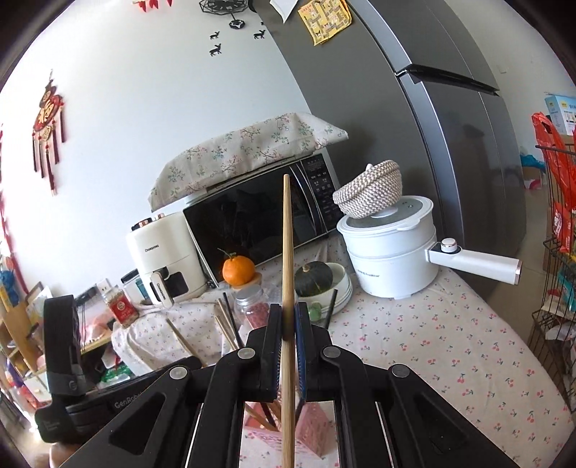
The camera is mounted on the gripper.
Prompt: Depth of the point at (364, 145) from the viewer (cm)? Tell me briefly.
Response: Measured from the camera, the point at (364, 145) is 67.5 centimetres away.

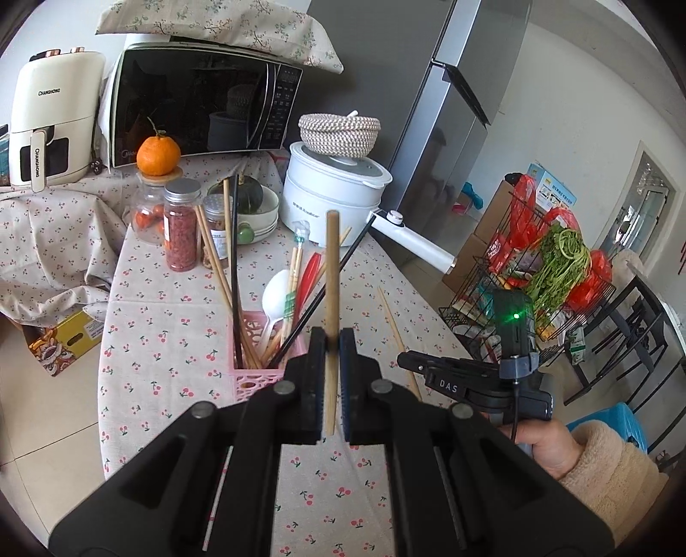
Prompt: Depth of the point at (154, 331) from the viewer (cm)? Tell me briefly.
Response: Measured from the camera, the point at (154, 331) is 29.5 centimetres away.

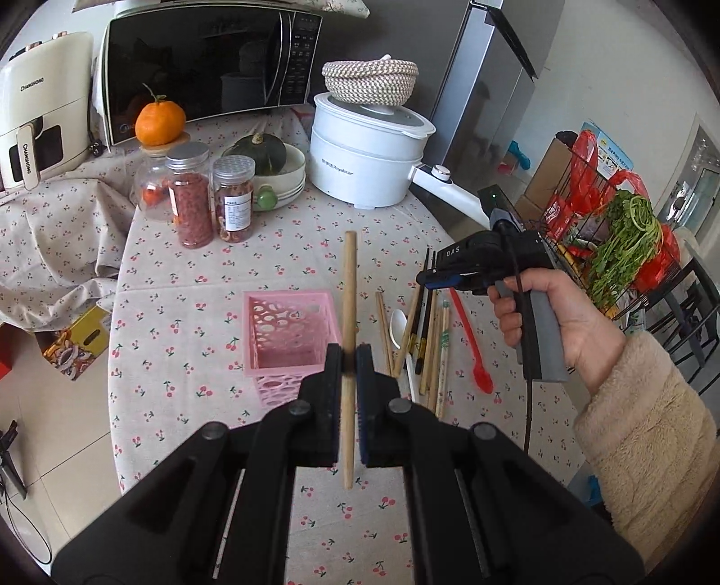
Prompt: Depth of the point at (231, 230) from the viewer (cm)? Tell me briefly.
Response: Measured from the camera, the point at (231, 230) is 36.7 centimetres away.

